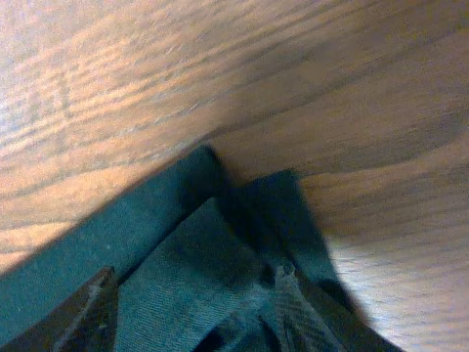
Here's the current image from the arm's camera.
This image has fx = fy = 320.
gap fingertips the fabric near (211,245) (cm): 5
